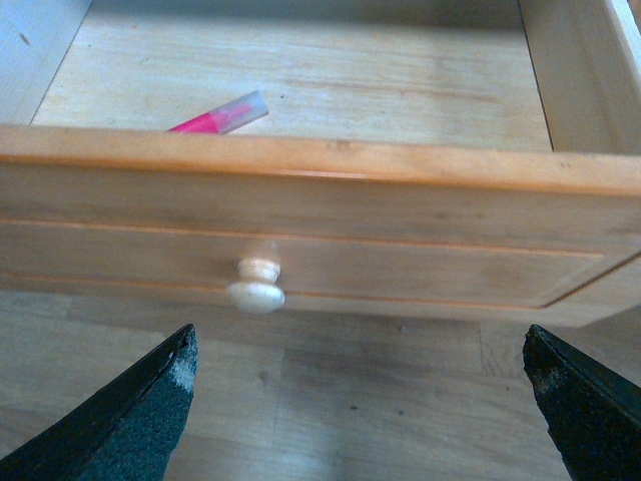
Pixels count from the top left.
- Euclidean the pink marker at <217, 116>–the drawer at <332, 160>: 16.2 cm
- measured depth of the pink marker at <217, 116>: 24.6 cm
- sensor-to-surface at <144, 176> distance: 11.6 cm
